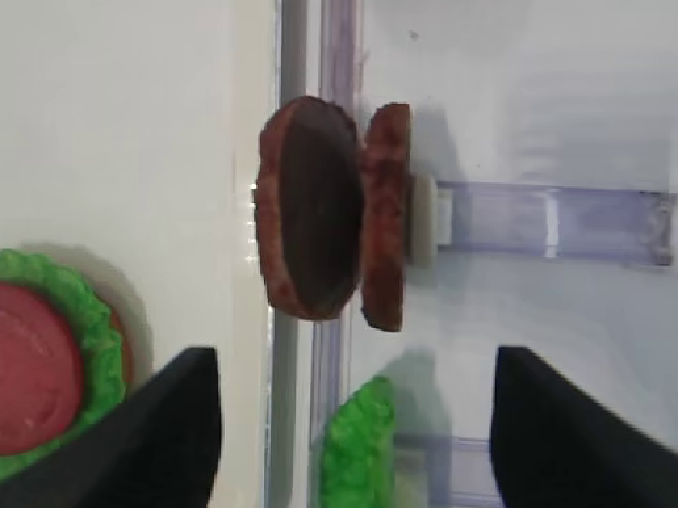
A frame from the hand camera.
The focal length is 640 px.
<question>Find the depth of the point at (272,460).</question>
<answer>32.0 centimeters</answer>
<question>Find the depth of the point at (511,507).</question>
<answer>11.0 centimeters</answer>
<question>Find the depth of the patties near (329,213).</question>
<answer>26.0 centimeters</answer>
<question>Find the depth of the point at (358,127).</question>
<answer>30.6 centimeters</answer>
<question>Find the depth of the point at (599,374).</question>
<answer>30.6 centimeters</answer>
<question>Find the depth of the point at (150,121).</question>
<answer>31.9 centimeters</answer>
